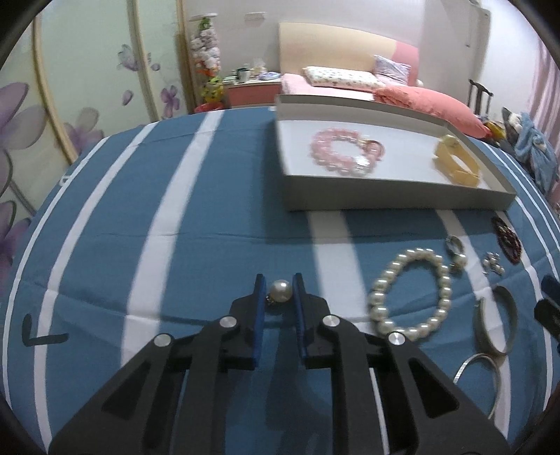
In the comparison between the point at [163, 231] and the point at [217, 171], the closer to the camera is the point at [163, 231].
Ranking the point at [165, 61] and the point at [267, 189] by depth, the farther comes out as the point at [165, 61].
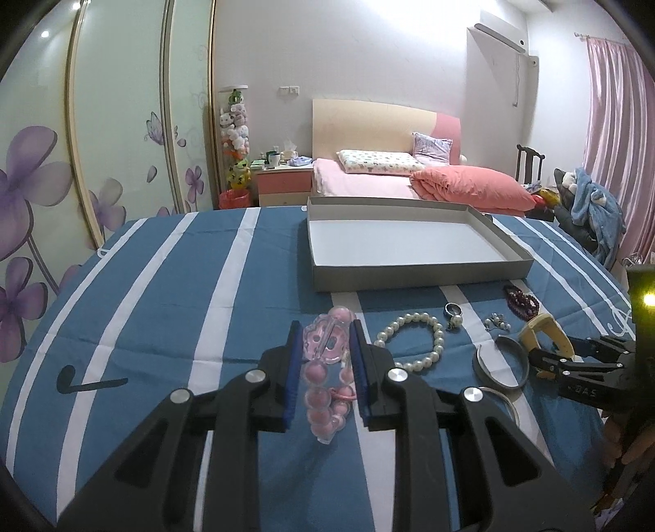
In the comparison between the point at [288, 350] and the point at [516, 118], the closer to the camera is the point at [288, 350].
Ranking the point at [143, 231] and the point at [375, 112] by depth, the farther comes out as the point at [375, 112].
